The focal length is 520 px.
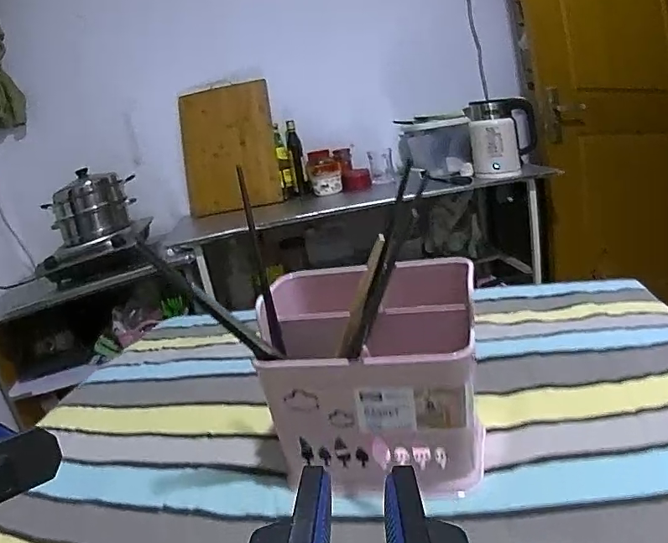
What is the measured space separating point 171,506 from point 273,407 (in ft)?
0.403

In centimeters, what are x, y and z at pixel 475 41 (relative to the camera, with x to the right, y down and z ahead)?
(51.6, -88.7, 177.2)

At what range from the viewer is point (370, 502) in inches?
12.90

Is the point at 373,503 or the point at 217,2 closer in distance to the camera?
the point at 373,503

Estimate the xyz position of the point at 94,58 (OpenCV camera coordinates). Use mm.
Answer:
(-837, -782, 1582)

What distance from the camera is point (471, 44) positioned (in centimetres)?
177.1

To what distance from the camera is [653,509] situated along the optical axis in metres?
0.252

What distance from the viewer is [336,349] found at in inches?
14.06

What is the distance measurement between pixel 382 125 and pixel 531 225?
0.640m

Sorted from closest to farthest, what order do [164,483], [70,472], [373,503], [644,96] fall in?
[373,503] < [164,483] < [70,472] < [644,96]

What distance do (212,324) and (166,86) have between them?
1224mm

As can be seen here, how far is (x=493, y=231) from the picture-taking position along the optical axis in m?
1.864

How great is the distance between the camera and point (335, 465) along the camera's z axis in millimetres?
343

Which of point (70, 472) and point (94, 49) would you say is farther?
point (94, 49)

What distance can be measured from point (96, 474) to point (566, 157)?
162.2 centimetres

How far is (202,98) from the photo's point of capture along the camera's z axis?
5.453 ft

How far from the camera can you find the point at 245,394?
1.661ft

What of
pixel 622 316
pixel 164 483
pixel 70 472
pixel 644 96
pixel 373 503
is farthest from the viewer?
pixel 644 96

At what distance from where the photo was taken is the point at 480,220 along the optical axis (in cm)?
184.8

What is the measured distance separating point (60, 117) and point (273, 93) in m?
0.764

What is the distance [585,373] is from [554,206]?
4.343ft

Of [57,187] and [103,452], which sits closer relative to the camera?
[103,452]

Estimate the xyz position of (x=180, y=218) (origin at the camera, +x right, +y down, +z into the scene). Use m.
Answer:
(-0.538, -0.196, 1.761)
